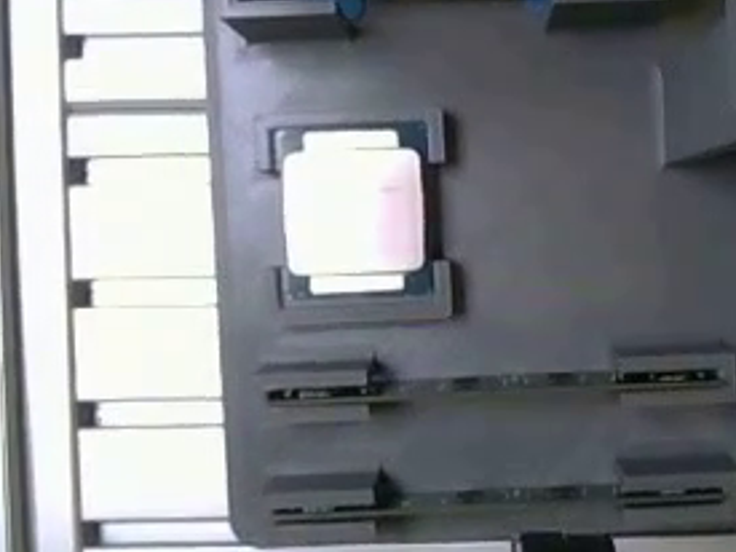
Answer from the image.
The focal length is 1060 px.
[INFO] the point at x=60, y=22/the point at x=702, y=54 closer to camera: point at x=702, y=54
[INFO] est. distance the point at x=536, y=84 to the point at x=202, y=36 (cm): 10.9
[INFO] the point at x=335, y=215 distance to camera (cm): 32.4
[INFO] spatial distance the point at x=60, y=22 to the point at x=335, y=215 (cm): 11.6
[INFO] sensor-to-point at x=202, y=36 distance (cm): 34.8
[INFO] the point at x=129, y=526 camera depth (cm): 36.0
